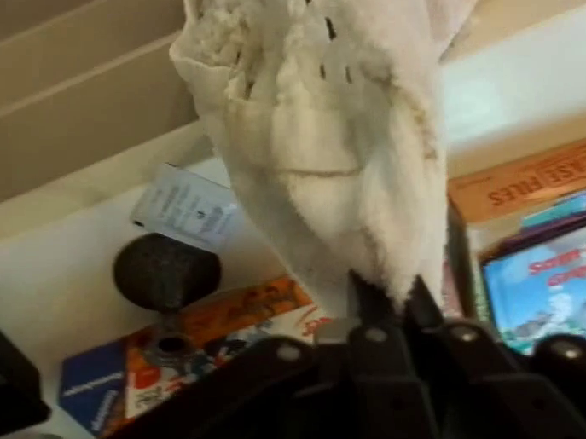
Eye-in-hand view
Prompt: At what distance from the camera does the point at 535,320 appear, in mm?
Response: 531 millimeters

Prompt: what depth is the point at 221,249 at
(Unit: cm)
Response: 54.6 centimeters

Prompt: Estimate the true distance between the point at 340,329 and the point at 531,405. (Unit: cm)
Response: 5.0 centimeters

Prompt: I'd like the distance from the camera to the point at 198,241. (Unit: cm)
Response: 53.6 centimeters

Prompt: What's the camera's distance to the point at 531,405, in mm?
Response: 97 millimeters

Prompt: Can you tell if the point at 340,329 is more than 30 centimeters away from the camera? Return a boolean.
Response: false

